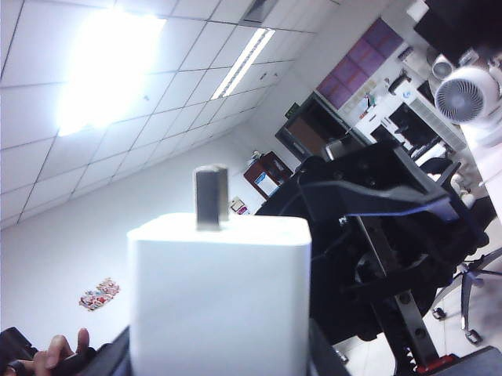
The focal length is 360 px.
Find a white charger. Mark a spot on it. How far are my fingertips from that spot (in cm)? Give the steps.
Where the fingertips would meet: at (222, 325), depth ≈ 9.6 cm
White charger: at (219, 294), depth ≈ 8.3 cm
Forward = object depth - fingertip depth = 8.3 - 9.6 = -1.3 cm
Right of the fingertips ≈ 0.0 cm
Down from the fingertips ≈ -1.2 cm
Distance = √(forward² + right² + down²) = √((-1.3)² + 0.0² + (-1.2)²) = 1.8 cm
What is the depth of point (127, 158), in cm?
437.4
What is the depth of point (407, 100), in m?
3.600
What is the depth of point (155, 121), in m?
4.184
